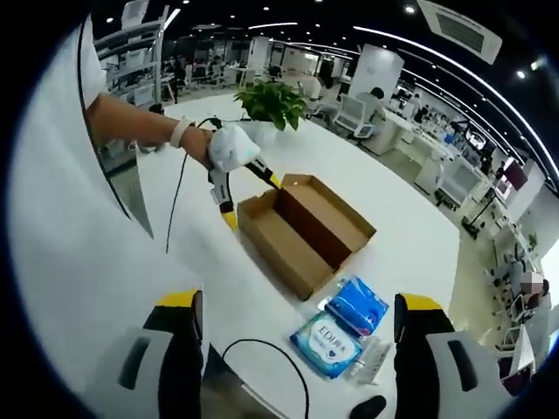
What's the as-the-crow-flies distance from the green plant at x=268, y=102 to the plain brown cardboard shoe box at x=303, y=229? -> 0.601 meters
is the plain brown cardboard shoe box at x=303, y=229 over 0.5 meters wide
Answer yes or no. -> no
Please report the distance between the lens and the plain brown cardboard shoe box at x=303, y=229. -> 0.537 meters
